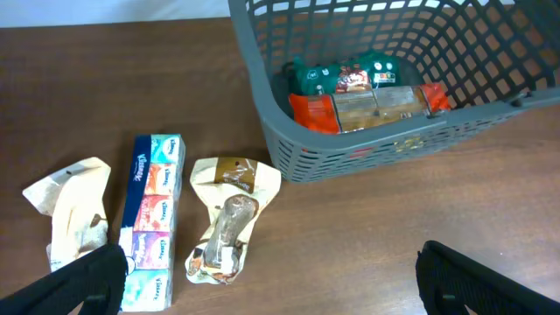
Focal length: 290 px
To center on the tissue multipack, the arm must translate left.
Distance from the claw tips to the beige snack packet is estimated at 367 mm.
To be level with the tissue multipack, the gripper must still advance 268 mm.
